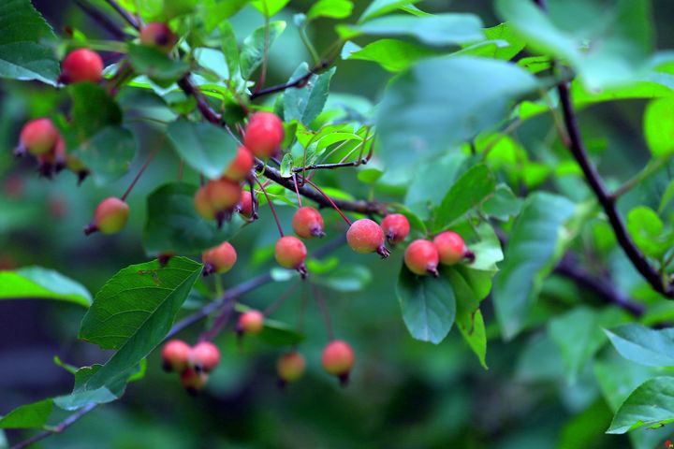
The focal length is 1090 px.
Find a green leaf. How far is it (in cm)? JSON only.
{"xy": [446, 107], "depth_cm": 22.5}
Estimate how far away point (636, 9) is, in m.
0.231
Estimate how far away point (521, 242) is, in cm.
28.7
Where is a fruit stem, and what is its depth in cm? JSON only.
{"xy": [271, 207], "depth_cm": 28.8}
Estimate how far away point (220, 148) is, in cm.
24.0
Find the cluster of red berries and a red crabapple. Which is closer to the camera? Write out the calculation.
Cluster of red berries: at (436, 253), depth ≈ 30.0 cm
Red crabapple: at (263, 134), depth ≈ 24.7 cm
Depths: 24.7 < 30.0
Closer: red crabapple
